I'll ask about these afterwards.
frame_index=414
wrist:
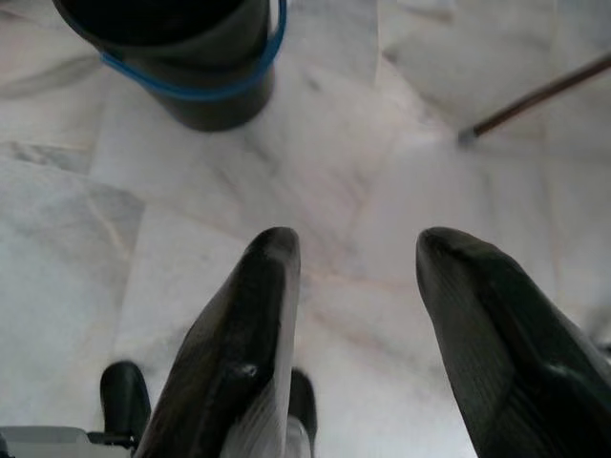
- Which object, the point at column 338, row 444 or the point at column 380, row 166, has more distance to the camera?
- The point at column 380, row 166, by depth.
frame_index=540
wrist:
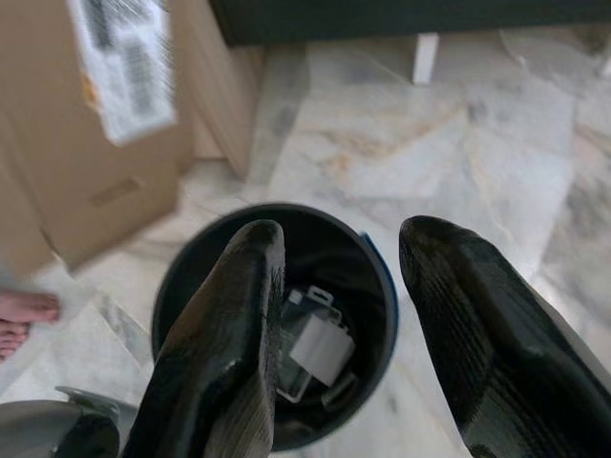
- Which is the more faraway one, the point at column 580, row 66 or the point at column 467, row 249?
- The point at column 580, row 66.
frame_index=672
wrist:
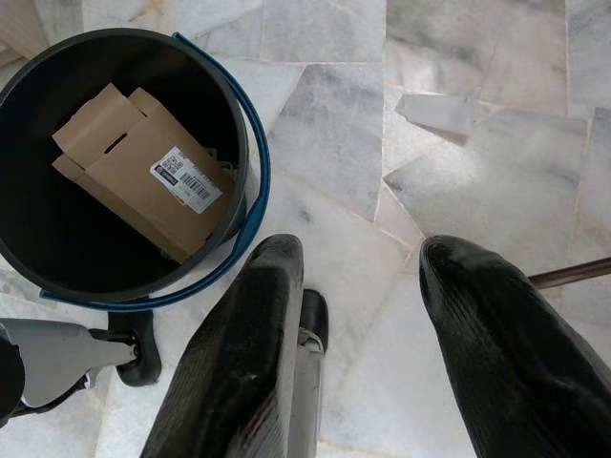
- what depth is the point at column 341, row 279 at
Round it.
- The camera is 65 centimetres from the point at column 341, row 279.
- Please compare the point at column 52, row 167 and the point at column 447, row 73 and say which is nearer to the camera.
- The nearer one is the point at column 52, row 167.
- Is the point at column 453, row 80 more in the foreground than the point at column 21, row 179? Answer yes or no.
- No
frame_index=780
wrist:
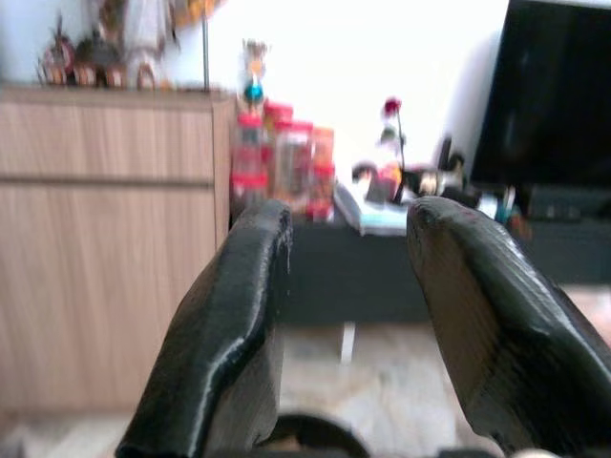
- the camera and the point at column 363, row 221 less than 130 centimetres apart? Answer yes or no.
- Yes
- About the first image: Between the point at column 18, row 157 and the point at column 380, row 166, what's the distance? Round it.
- I get 71 centimetres.
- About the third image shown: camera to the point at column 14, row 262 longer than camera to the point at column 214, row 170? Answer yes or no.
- No
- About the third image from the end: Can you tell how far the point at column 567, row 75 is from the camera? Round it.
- Depth: 88 centimetres.
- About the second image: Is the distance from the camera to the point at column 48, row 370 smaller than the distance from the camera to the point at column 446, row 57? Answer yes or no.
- Yes
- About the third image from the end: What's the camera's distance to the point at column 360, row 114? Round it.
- Around 93 centimetres.
